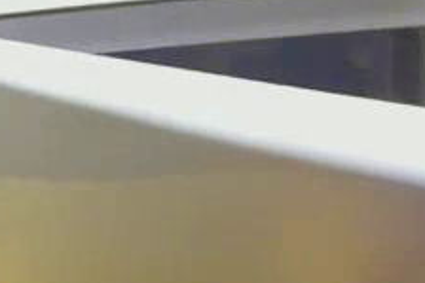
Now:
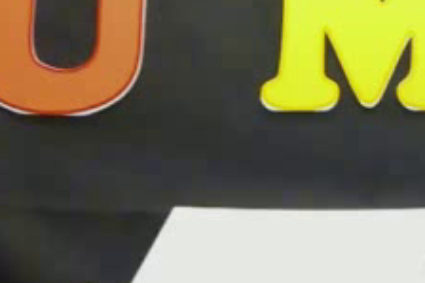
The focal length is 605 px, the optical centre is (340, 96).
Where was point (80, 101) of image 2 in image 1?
out of view
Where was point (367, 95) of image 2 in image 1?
out of view
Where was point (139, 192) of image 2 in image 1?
out of view
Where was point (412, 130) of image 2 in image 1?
out of view
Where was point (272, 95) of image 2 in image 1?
out of view
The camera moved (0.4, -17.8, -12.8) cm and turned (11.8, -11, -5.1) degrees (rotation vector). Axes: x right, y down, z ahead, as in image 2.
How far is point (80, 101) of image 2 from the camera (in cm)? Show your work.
In image 1: out of view, so can't triangulate
Estimated depth ≈ 77.1 cm
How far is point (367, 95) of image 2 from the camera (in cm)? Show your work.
In image 1: out of view, so can't triangulate
Estimated depth ≈ 85.9 cm
